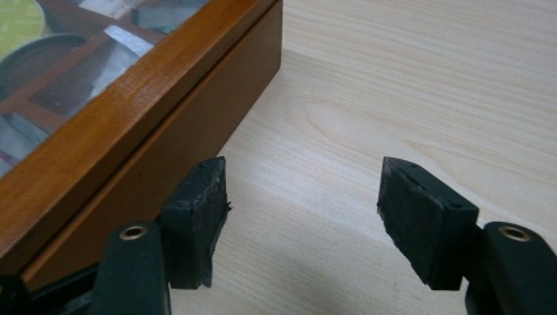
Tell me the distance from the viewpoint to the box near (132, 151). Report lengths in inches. 4.2 in
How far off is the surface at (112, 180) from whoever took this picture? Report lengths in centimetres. 10.0 cm
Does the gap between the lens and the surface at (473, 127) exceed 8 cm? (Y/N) Y
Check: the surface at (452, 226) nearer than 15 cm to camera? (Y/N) Y
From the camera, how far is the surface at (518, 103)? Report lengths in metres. 0.197 m
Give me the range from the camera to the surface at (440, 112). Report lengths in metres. 0.191 m
